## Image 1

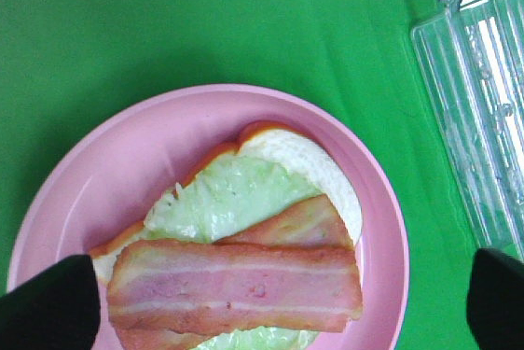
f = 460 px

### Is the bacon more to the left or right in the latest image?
Left.

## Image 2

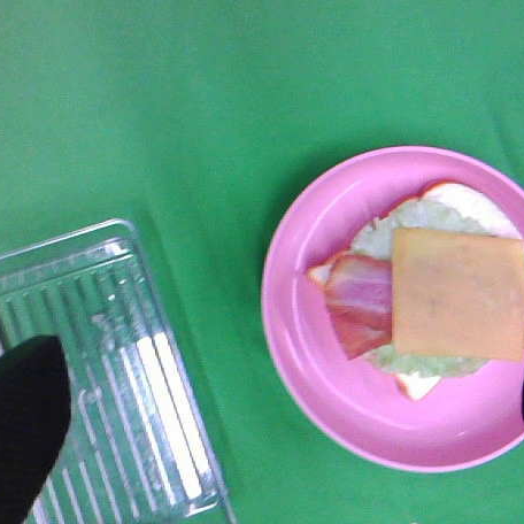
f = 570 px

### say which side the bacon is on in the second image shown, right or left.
Right.

